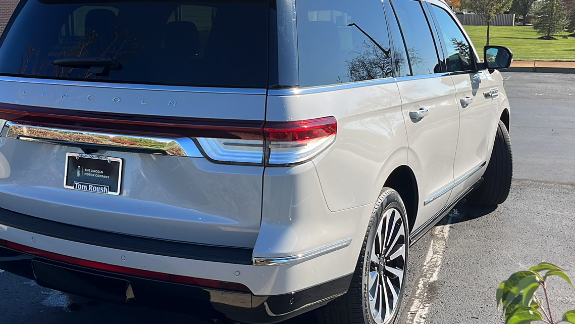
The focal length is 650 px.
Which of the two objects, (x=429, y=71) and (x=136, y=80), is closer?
(x=136, y=80)

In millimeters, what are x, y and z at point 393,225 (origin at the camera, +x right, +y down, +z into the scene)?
(576, 343, 3614)

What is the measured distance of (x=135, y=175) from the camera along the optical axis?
2856 mm

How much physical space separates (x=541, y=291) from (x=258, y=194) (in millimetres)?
2511

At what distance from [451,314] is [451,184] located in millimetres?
985

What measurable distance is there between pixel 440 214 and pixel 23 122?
2843 millimetres

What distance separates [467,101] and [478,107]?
364 mm

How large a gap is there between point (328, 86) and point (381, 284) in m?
1.20

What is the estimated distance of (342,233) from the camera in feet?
9.92

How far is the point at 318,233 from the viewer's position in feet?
9.43

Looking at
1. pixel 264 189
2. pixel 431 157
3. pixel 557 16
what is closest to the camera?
pixel 264 189

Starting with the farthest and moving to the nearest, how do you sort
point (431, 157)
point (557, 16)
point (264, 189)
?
point (557, 16)
point (431, 157)
point (264, 189)

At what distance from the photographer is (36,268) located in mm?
3099

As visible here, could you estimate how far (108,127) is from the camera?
9.34ft

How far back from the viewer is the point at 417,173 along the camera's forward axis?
152 inches

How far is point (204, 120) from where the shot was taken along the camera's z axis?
8.95 ft

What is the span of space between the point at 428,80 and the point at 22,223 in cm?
254

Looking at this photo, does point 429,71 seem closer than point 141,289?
No

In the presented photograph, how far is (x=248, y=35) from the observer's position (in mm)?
2856

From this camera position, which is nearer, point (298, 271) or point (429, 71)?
point (298, 271)

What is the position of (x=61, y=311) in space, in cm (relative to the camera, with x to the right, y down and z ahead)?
(-137, 91, 392)

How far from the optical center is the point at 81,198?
298cm

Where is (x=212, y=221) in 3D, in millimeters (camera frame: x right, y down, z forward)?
(-322, 254, 2789)
